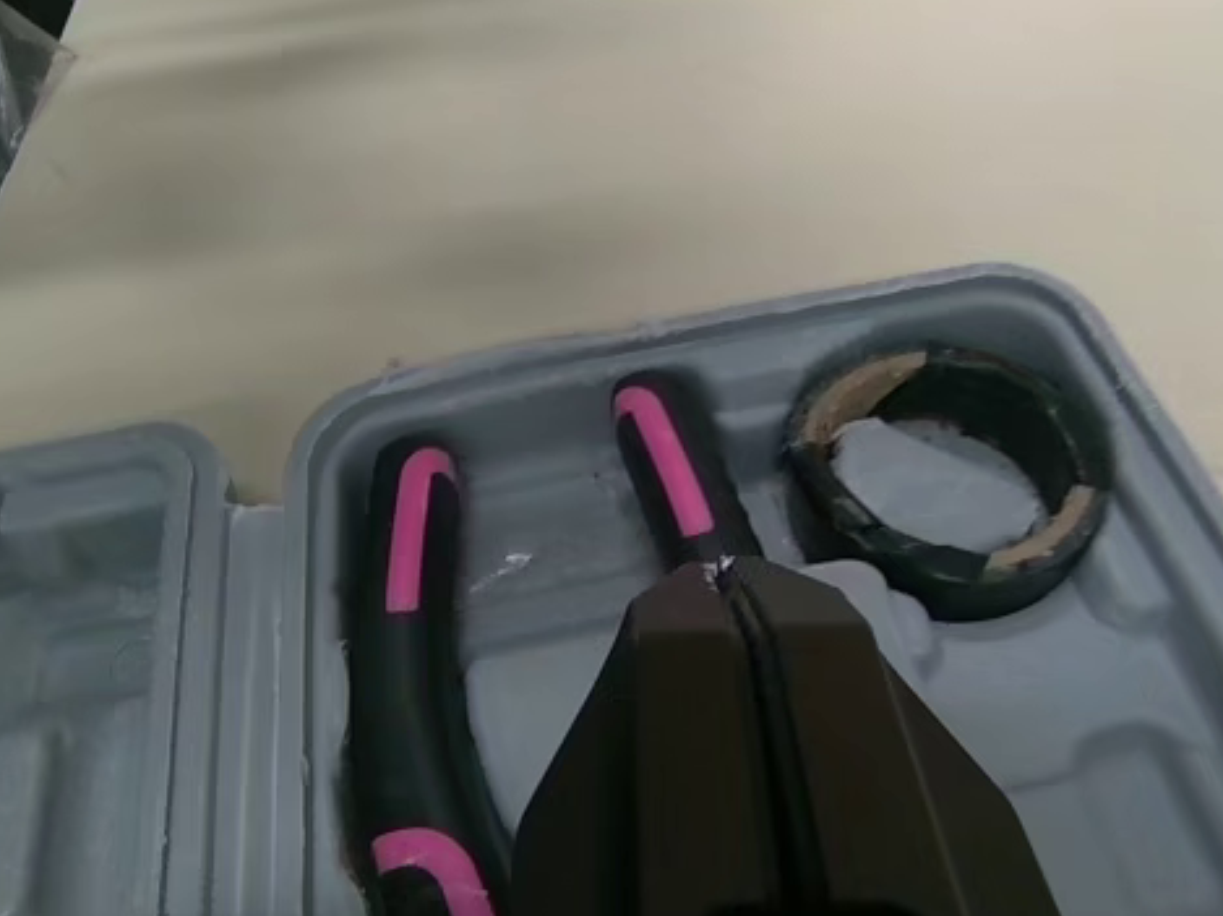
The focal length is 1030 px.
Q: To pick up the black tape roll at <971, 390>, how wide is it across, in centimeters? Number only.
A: 4.5
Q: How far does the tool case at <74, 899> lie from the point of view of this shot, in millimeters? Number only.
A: 122
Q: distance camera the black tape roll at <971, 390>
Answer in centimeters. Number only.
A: 15.7
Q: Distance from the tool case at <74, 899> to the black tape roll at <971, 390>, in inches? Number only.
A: 5.5
